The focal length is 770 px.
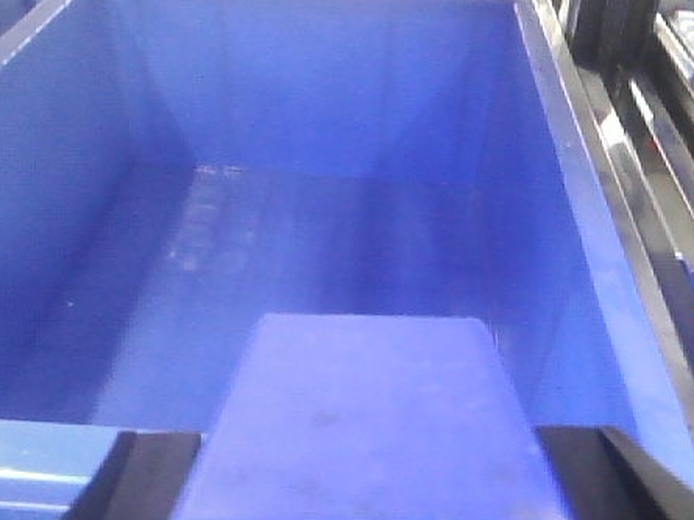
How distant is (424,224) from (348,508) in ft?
1.92

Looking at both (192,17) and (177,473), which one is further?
(192,17)

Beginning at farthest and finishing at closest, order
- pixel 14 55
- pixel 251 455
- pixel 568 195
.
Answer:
pixel 14 55
pixel 568 195
pixel 251 455

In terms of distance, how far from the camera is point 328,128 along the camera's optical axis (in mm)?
678

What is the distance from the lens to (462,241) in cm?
63.1

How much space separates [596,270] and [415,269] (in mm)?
267

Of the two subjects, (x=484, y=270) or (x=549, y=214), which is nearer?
(x=549, y=214)

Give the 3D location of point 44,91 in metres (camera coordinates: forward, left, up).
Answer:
(0.524, 0.202, 0.112)

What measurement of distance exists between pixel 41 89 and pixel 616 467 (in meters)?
0.50

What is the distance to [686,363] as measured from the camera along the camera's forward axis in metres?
0.51

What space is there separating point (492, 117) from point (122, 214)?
31.4 cm

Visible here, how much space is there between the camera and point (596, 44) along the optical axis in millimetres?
950

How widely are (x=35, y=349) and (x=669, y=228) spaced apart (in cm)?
54.5

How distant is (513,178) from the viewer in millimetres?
537

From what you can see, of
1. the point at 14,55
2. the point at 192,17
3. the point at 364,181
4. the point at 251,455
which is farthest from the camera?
the point at 364,181

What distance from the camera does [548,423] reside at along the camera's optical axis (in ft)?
1.28

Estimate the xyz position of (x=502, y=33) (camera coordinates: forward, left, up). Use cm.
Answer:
(62.2, -12.5, 18.2)

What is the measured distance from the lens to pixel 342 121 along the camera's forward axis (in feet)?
2.21

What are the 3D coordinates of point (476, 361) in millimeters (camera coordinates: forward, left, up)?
(99, -17, -13)

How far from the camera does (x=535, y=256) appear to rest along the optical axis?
1.479 feet

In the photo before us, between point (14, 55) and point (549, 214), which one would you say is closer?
point (549, 214)

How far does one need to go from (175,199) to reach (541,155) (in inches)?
13.14

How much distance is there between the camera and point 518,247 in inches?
19.68
